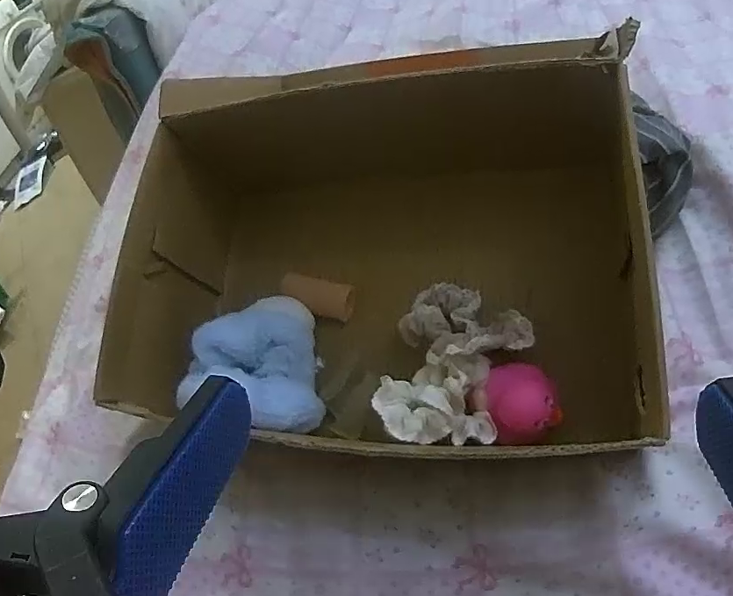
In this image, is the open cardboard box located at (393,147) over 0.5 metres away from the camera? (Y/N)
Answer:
N
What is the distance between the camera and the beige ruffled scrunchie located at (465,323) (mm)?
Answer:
306
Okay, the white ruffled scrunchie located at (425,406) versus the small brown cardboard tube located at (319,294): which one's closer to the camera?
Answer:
white ruffled scrunchie
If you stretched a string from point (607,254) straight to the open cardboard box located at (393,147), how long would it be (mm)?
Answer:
146
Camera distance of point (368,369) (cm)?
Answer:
32.4
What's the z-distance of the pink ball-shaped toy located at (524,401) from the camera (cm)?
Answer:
25.4
